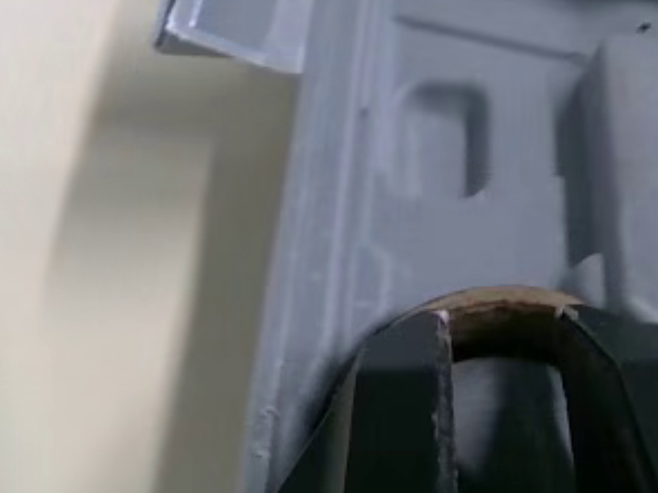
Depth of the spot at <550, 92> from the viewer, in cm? About 13.4 cm
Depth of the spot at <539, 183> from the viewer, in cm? About 12.4 cm
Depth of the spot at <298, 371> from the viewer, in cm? About 10.2 cm
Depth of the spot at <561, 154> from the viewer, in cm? About 12.7 cm
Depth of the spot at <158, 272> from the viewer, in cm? About 13.3 cm
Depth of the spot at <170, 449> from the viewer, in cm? About 11.6 cm
